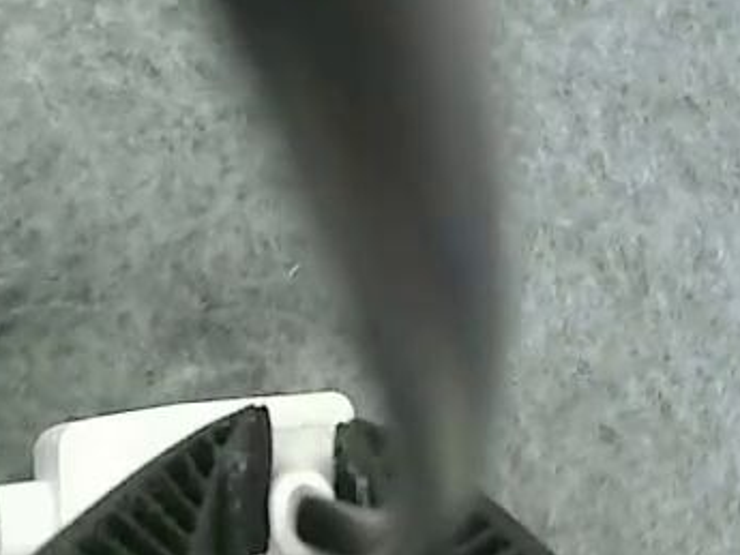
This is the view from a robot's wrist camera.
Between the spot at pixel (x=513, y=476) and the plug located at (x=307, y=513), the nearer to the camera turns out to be the plug located at (x=307, y=513).
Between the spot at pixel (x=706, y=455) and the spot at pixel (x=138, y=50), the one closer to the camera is the spot at pixel (x=138, y=50).
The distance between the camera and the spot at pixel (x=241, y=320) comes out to 179 mm.
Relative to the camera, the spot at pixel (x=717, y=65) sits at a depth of 247 mm.
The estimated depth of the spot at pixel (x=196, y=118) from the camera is 180 mm.
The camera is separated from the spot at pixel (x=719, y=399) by 235 mm.
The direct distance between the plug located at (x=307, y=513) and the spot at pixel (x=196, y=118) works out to 85 mm.
